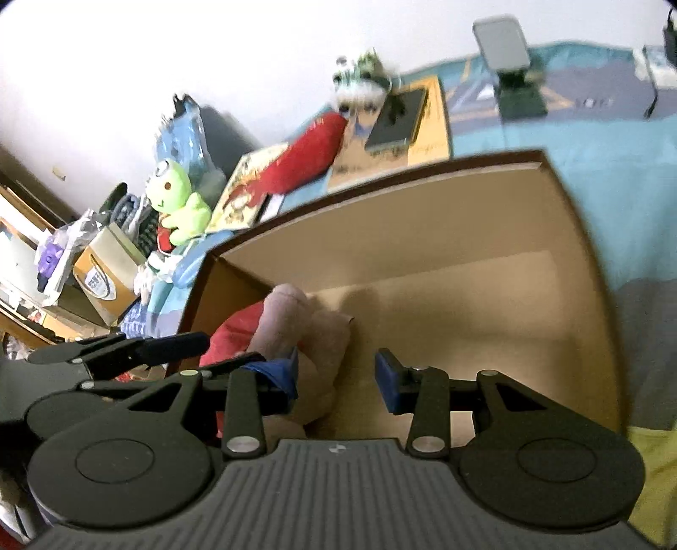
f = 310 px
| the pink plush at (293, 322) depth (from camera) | 250 mm |
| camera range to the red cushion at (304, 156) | 469 mm |
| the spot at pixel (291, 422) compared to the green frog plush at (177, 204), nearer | the spot at pixel (291, 422) |
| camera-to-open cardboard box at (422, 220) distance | 245 mm |
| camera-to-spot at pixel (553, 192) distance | 160 mm |
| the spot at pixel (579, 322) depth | 157 mm |
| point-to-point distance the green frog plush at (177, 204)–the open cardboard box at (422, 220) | 525 mm |
